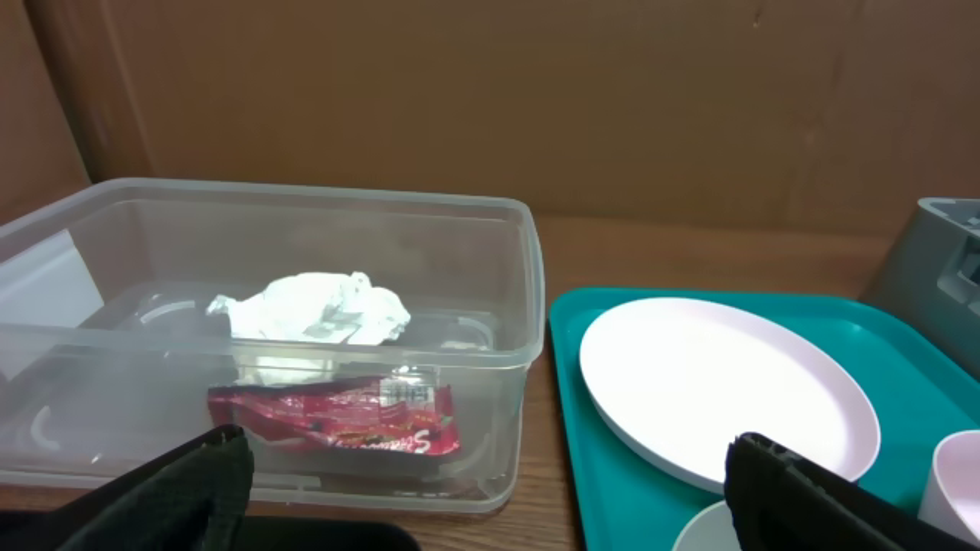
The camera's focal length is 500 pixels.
- If a hand at the photo's centre reaches for the plate at [702, 374], does it go left or right?
- Right.
- Should the camera pan right to bring the plate at [702, 374] to the centre of the shot?
- Yes.
